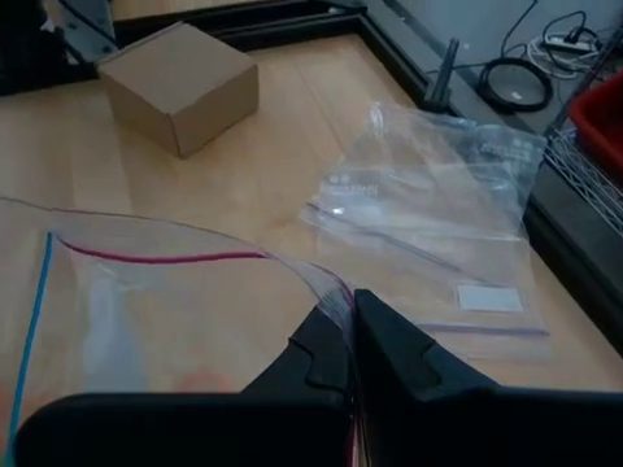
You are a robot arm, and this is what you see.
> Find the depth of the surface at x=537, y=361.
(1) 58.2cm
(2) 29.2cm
(2)
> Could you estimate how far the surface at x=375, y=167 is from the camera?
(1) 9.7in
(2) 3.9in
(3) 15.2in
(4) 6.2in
(3)
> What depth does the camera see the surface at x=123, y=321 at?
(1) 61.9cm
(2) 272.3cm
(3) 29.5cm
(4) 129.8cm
(3)
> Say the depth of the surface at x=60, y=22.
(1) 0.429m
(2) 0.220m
(1)
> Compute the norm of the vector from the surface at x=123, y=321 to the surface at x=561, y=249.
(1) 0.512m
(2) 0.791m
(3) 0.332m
(3)
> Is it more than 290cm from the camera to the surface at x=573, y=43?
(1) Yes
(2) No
(2)
